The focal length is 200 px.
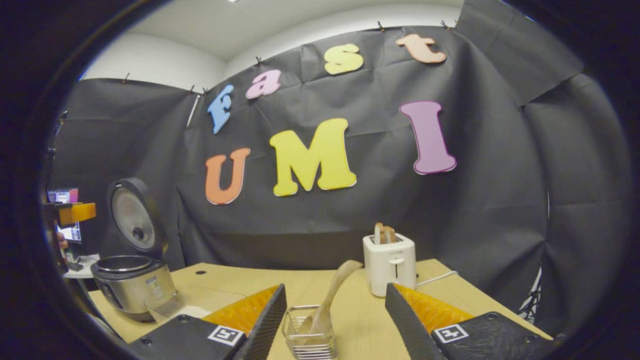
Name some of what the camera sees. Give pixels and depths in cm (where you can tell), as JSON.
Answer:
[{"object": "clear container", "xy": [177, 308]}, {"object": "cooker", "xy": [130, 281]}, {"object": "wooden spoon", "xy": [323, 314], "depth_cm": 23.1}, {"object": "white toaster", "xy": [391, 262], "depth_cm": 42.2}, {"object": "holder", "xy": [310, 340], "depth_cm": 19.2}]

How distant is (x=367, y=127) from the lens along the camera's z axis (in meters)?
0.738

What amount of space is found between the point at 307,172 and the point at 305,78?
59.5cm

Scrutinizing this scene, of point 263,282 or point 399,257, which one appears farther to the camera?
point 263,282

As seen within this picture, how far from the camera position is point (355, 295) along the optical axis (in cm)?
45.7

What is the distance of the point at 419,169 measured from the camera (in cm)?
63.1

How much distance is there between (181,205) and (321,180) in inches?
37.96

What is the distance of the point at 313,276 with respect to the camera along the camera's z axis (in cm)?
66.2

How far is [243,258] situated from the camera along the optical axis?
33.71 inches

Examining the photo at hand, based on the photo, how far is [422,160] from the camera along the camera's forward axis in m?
0.632

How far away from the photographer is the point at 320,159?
0.788 metres

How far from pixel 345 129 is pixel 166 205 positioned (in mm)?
1180

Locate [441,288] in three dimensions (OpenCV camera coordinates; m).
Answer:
(0.320, 0.309, 0.389)

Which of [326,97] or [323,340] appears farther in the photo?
[326,97]

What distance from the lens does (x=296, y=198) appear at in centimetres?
81.0

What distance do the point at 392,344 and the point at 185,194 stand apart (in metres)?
1.312

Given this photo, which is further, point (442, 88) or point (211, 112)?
point (211, 112)

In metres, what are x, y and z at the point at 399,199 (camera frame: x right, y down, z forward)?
(0.269, 0.068, 0.654)
